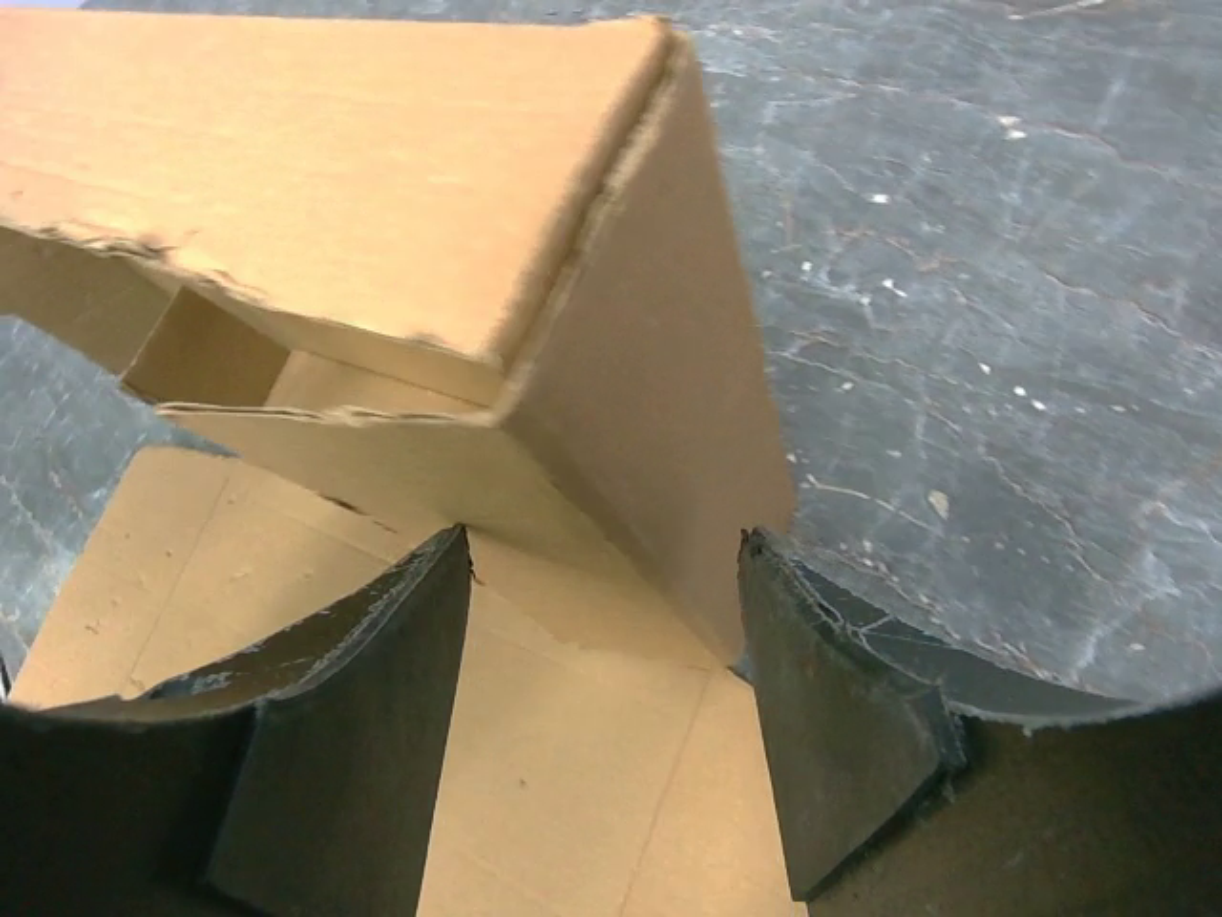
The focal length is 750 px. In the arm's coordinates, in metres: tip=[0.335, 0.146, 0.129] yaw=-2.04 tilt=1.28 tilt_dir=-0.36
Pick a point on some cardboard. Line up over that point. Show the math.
Cardboard: at (413, 262)
Spot straight below the gripper: (601, 545)
Error right in the picture ≈ -0.005 m
Error up in the picture ≈ 0.023 m
Picture right, in the arm's axes = (cos(yaw), sin(yaw)) = (cos(-2.04), sin(-2.04)) = (-0.452, -0.892)
Picture up, in the arm's axes = (-sin(yaw), cos(yaw)) = (0.892, -0.452)
Move = error right × picture right + error up × picture up = -0.005 × (-0.452, -0.892) + 0.023 × (0.892, -0.452) = (0.023, -0.006) m
New position = tip + move = (0.335, 0.146) + (0.023, -0.006) = (0.358, 0.140) m
Distance to move = √(0.023² + (-0.006)²) = 0.024 m
Already lined up (within 0.02 m)? 0.024 ≥ 0.02, so no
